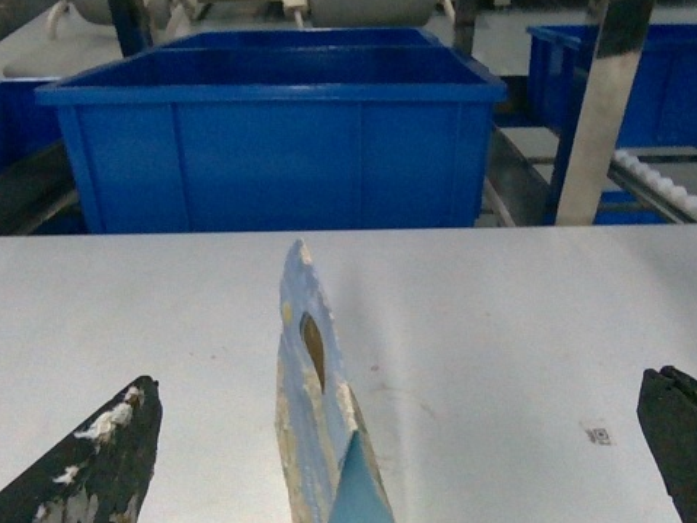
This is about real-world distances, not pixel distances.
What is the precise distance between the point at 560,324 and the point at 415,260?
0.452 ft

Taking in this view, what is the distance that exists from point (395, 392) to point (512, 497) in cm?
10.6

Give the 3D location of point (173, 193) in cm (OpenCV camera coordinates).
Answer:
(-18.4, -7.3, 62.3)

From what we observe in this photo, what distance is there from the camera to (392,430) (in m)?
0.39

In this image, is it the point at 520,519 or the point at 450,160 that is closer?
the point at 520,519

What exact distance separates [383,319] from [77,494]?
0.41 m

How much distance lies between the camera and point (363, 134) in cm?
58.9

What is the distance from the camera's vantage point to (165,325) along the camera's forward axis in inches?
19.01

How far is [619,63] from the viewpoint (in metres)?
0.47

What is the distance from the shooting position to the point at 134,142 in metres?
0.60

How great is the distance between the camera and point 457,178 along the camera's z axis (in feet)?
2.01

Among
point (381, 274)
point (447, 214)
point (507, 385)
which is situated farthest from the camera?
point (447, 214)

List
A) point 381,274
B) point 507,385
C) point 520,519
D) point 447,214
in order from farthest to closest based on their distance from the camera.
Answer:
point 447,214 → point 381,274 → point 507,385 → point 520,519

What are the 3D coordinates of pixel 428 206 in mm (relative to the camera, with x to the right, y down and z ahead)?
(86, -60, 628)

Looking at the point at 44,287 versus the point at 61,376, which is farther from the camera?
the point at 44,287

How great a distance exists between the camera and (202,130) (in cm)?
59.1

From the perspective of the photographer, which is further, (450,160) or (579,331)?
(450,160)

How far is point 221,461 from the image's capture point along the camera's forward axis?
375 millimetres

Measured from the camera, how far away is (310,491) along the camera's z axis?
28.5 cm

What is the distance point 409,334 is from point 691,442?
1.229 ft

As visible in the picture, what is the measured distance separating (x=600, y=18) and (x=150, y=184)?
45.1 centimetres

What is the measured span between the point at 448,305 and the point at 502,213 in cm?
34.0

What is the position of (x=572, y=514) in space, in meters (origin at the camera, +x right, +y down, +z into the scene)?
(0.132, 0.149, 0.341)
